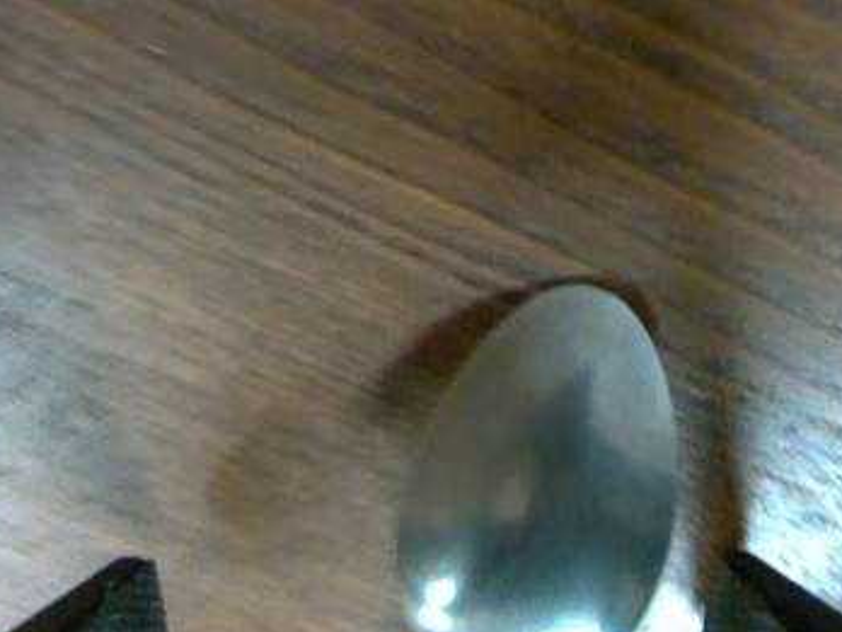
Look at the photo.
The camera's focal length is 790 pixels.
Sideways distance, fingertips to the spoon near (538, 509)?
Right: 1.1 centimetres.
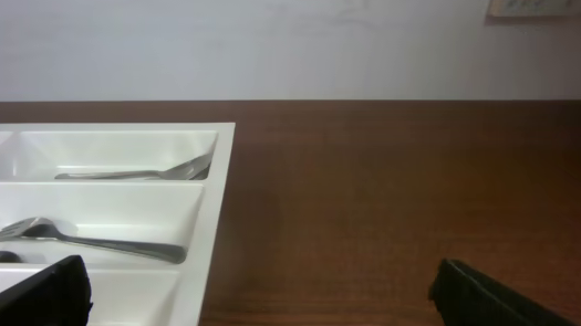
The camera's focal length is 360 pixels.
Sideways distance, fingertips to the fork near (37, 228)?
Left: 23.5 centimetres.
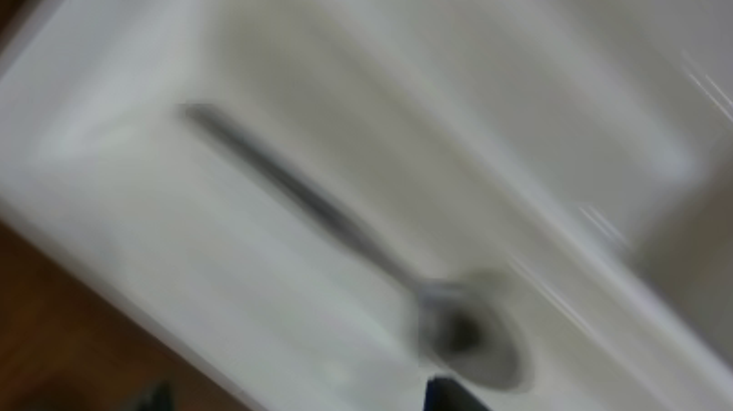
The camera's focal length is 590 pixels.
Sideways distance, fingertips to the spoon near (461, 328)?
Right: 5.7 centimetres.
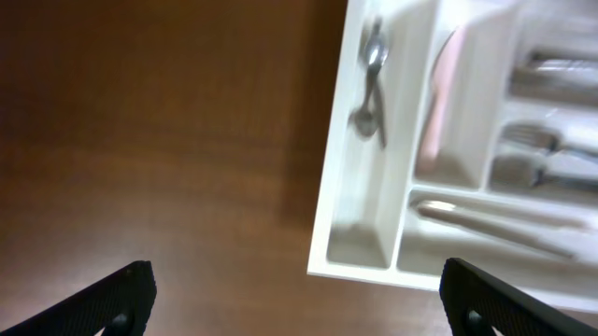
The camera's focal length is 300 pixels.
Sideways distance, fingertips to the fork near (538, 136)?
Right: 27.8 centimetres.
